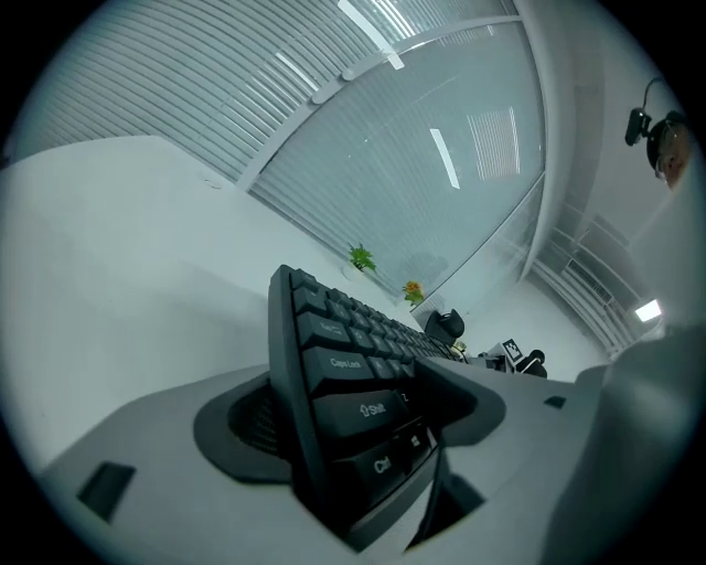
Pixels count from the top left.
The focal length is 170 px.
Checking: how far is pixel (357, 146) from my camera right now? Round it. approximately 0.39 metres
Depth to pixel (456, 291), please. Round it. approximately 1.14 metres
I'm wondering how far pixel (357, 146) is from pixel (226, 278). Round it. approximately 0.45 metres
